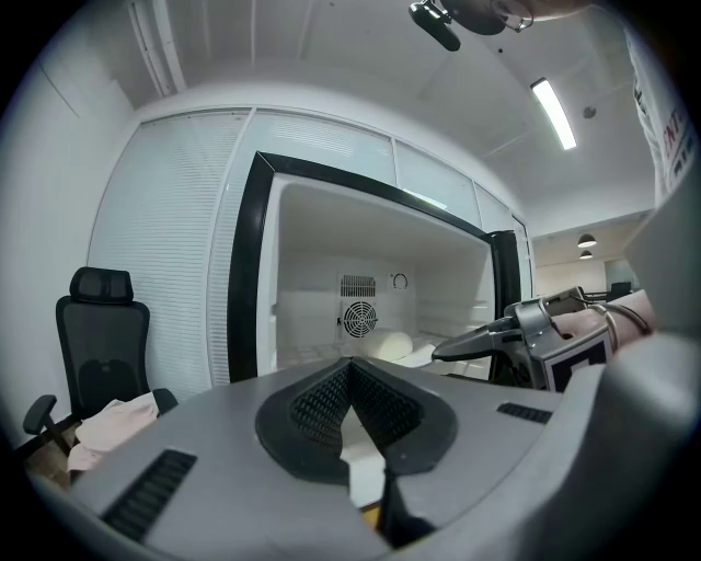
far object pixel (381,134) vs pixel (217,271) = Pixel (381,134).
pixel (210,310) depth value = 62.2 cm.
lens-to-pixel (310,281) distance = 32.4 cm.
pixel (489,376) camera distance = 23.5 cm.
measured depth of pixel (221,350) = 62.3 cm.
